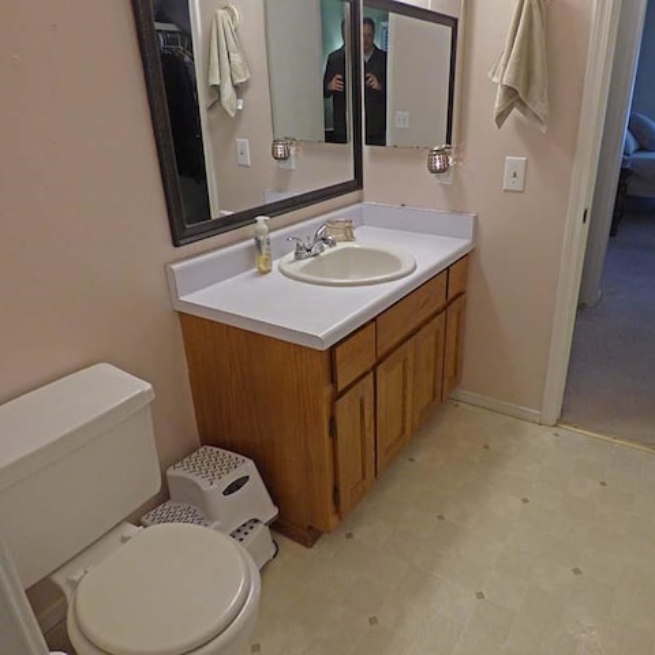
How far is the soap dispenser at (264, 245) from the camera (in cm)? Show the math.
Opposite edges: (260, 215), (264, 274)
Real size ≈ 19.3 cm
Size in pixels = √((264 − 260)² + (274 − 215)²) = 59 px
Focal length ≈ 550 px
Distance from the camera = focal length × real size ÷ size in pixels = 550 × 19.3 ÷ 59 = 179.9 cm
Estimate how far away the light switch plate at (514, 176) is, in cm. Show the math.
Opposite edges: (516, 156), (512, 191)
Real size ≈ 13.2 cm
Size in pixels = √((516 − 512)² + (191 − 156)²) = 35 px
Distance from the camera = focal length × real size ÷ size in pixels = 550 × 13.2 ÷ 35 = 207.4 cm
